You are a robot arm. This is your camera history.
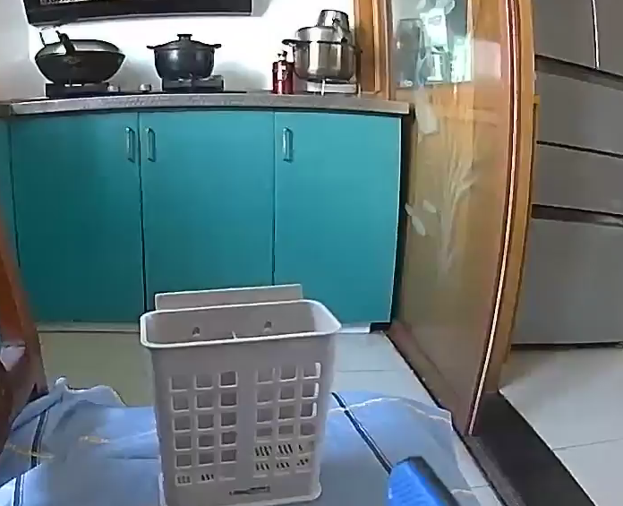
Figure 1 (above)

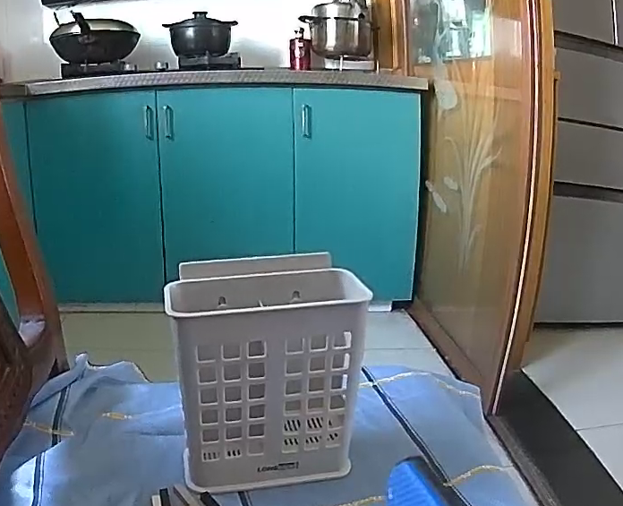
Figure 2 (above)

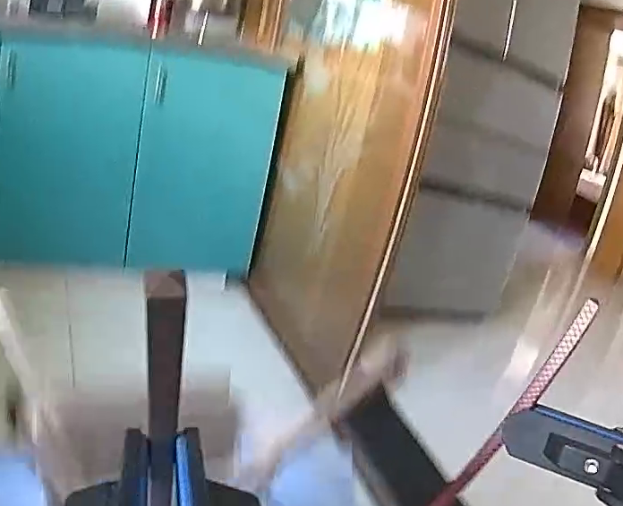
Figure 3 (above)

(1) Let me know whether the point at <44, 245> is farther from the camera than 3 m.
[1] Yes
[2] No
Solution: 2
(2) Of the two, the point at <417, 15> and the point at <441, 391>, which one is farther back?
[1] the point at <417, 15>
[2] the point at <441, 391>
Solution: 2
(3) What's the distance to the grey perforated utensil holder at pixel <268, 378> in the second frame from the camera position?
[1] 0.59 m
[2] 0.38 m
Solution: 2
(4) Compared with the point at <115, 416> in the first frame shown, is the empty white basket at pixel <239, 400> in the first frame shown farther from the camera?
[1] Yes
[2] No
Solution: 2
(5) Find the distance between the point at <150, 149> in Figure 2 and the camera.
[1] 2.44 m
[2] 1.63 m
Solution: 2
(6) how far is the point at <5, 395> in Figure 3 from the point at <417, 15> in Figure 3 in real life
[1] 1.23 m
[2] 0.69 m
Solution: 1
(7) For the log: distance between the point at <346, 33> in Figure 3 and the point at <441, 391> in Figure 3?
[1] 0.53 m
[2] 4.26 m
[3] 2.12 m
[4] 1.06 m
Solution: 4
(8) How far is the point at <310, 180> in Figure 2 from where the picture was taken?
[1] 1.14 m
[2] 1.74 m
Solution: 2
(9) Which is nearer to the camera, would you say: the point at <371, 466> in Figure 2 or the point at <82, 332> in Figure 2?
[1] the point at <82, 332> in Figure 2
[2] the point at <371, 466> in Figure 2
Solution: 2
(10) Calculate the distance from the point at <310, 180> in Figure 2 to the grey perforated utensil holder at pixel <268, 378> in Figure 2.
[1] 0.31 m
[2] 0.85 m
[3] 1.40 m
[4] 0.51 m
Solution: 3
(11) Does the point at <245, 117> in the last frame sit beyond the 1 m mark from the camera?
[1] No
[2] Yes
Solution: 2
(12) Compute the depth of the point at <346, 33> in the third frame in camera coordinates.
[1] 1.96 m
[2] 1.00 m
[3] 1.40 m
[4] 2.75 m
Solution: 3
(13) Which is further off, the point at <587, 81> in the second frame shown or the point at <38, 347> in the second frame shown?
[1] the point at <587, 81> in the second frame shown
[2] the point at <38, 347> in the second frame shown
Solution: 1
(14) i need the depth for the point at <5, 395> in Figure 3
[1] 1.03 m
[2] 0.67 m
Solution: 1
